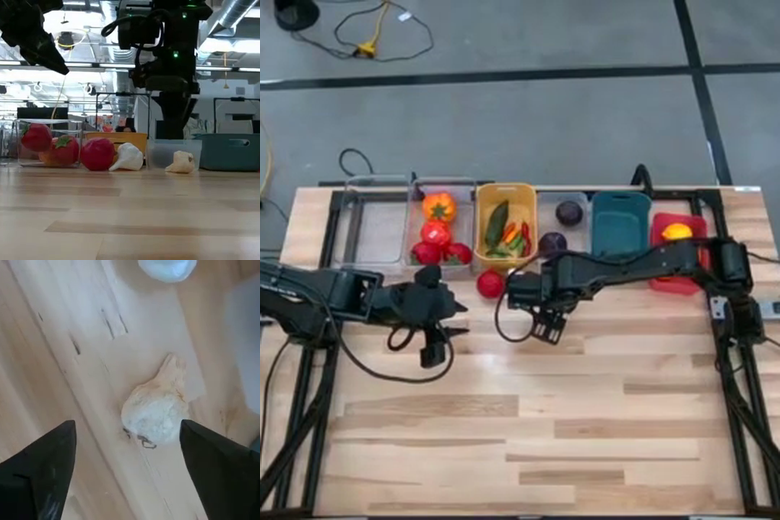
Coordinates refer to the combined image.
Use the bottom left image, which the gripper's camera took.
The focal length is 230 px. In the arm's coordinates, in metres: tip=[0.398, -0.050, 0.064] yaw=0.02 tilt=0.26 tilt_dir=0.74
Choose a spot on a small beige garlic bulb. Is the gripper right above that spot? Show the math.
Small beige garlic bulb: at (154, 413)
Spot straight below the gripper: (104, 400)
Gap right in the image ≈ 0.024 m
Gap up in the image ≈ -0.001 m
Image right, in the arm's axes = (cos(yaw), sin(yaw)) = (cos(0.02), sin(0.02)) = (1.000, 0.020)
Image up, in the arm's axes = (-sin(yaw), cos(yaw)) = (-0.020, 1.000)
Move = gap right × image right + gap up × image up = 0.024 × (1.000, 0.020) + (-0.001) × (-0.020, 1.000) = (0.024, -0.001) m
Goal = tip + move = (0.398, -0.050) + (0.024, -0.001) = (0.422, -0.051) m
Distance to move = √(0.024² + (-0.001)²) = 0.024 m
Lined up (within 0.02 m)? 0.024 ≥ 0.02, so no
